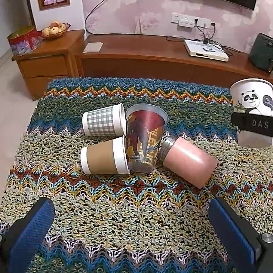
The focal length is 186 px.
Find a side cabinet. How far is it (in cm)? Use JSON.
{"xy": [45, 62], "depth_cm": 112.9}
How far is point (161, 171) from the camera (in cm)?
36.4
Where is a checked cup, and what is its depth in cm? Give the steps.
Location: (102, 122)
Edges: (82, 123), (125, 119)
Size in pixels = sqrt((125 - 82)^2 + (123 - 119)^2) = 43 px
Actual size: about 9.1 cm
Depth = focal length * actual size / size in pixels = 186 * 9.1 / 43 = 39.4 cm
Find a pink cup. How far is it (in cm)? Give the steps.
Location: (188, 161)
Edges: (176, 173), (194, 145)
Size in pixels = sqrt((194 - 176)^2 + (173 - 145)^2) = 33 px
Actual size: about 6.1 cm
Depth = focal length * actual size / size in pixels = 186 * 6.1 / 33 = 34.4 cm
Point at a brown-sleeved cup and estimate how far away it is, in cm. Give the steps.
Location: (103, 157)
Edges: (100, 142), (106, 174)
Size in pixels = sqrt((106 - 100)^2 + (174 - 142)^2) = 33 px
Actual size: about 5.8 cm
Depth = focal length * actual size / size in pixels = 186 * 5.8 / 33 = 32.7 cm
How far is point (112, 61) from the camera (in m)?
1.246
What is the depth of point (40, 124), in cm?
43.5
